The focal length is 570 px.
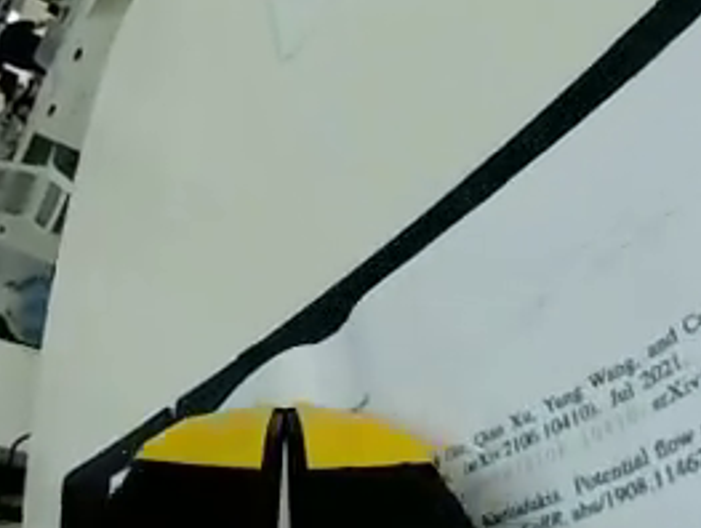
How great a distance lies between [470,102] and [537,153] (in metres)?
0.03

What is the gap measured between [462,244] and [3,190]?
3281 millimetres

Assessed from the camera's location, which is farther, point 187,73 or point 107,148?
point 107,148

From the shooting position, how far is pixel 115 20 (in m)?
2.18

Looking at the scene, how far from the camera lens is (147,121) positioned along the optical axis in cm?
41.2

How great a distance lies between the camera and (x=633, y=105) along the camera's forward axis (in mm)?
86

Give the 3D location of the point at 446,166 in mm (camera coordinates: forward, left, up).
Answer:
(137, -24, 23)

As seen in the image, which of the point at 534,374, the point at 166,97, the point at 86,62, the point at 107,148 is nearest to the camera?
the point at 534,374

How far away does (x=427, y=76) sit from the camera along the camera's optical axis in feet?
0.50

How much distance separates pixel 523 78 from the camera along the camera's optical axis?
0.12 m

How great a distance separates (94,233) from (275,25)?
28.6 cm

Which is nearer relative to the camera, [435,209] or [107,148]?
[435,209]

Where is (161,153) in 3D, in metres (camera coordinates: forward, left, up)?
(0.349, 0.124, 0.071)

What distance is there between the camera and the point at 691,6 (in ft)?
0.28

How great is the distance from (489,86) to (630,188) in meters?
0.06

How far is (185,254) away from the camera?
0.856 ft

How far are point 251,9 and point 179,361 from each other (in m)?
0.20

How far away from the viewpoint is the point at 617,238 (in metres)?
0.08

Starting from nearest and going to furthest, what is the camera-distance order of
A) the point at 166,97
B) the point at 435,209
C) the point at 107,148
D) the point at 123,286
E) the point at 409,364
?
the point at 409,364, the point at 435,209, the point at 123,286, the point at 166,97, the point at 107,148

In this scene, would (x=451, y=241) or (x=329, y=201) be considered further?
(x=329, y=201)

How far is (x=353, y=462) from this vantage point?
0.09 metres

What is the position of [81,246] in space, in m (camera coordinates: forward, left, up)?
(0.491, 0.253, 0.010)

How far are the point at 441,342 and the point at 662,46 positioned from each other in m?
0.07
